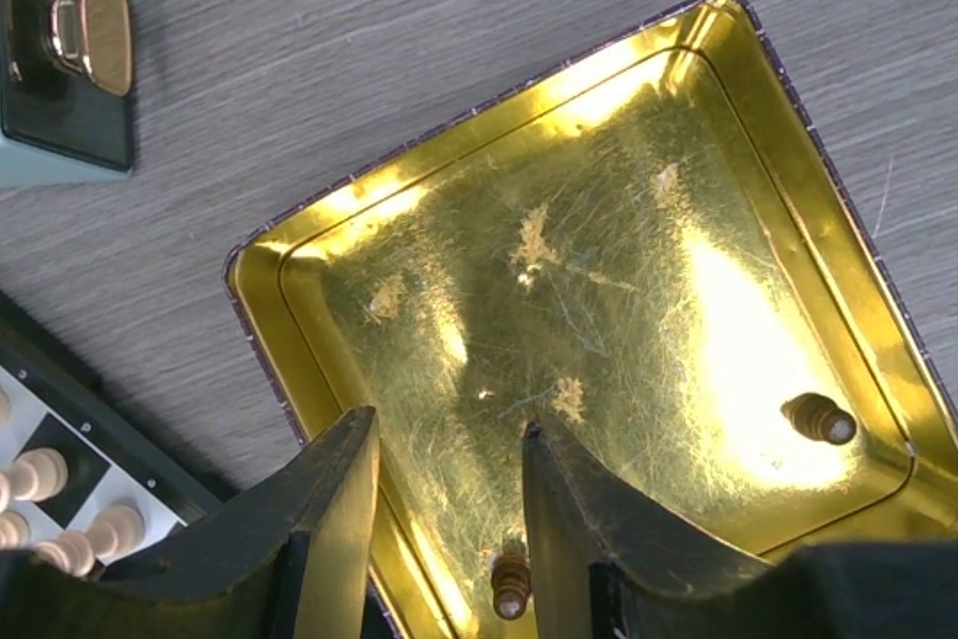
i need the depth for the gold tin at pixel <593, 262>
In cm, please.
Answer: 26.6 cm
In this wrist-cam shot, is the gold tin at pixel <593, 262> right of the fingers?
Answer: yes
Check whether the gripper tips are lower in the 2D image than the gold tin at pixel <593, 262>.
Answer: yes
